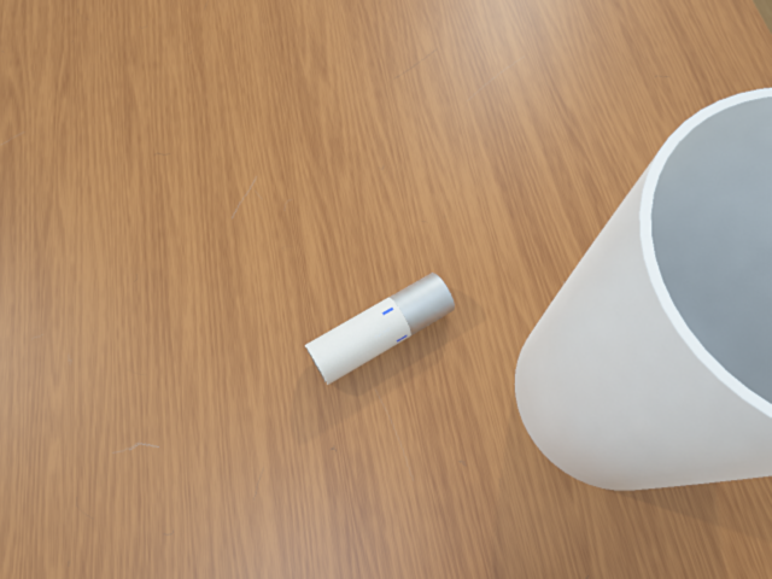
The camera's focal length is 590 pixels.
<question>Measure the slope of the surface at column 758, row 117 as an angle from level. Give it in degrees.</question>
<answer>90</answer>
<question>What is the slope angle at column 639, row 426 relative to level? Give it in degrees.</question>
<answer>89</answer>
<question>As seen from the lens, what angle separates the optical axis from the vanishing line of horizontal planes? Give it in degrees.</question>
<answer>68</answer>
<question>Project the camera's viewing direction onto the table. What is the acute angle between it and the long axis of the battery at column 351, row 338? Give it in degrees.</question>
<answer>58</answer>
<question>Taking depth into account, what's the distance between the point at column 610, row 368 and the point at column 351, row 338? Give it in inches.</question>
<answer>5</answer>
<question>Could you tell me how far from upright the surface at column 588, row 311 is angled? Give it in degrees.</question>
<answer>0</answer>
